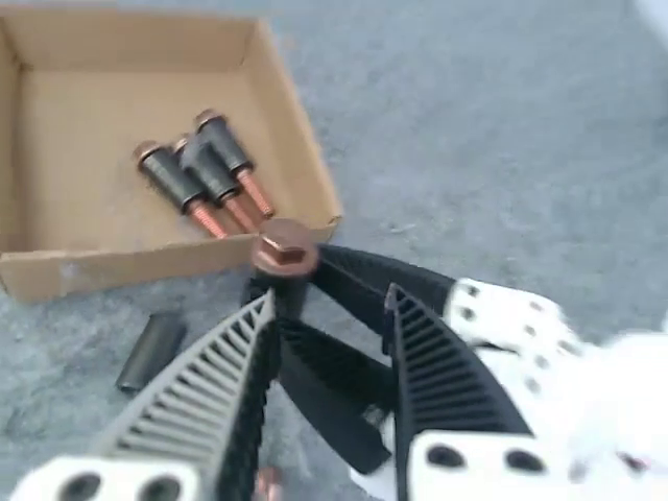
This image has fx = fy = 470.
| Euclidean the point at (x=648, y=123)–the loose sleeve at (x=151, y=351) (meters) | 0.445 |
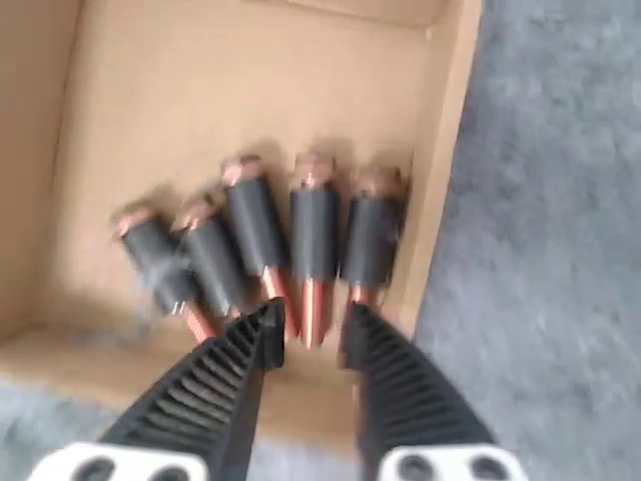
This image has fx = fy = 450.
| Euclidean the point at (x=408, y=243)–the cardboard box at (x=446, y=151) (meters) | 0.032 |
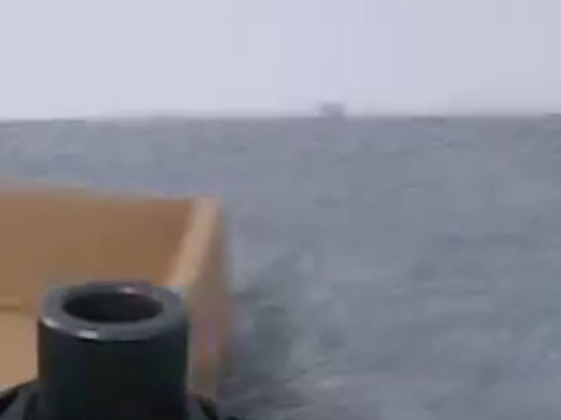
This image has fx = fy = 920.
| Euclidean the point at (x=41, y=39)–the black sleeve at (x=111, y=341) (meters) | 0.278 |
